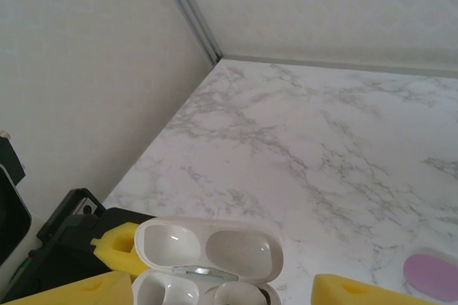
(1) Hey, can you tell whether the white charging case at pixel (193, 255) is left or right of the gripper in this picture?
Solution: Left.
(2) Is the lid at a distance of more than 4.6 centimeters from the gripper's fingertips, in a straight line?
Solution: No.
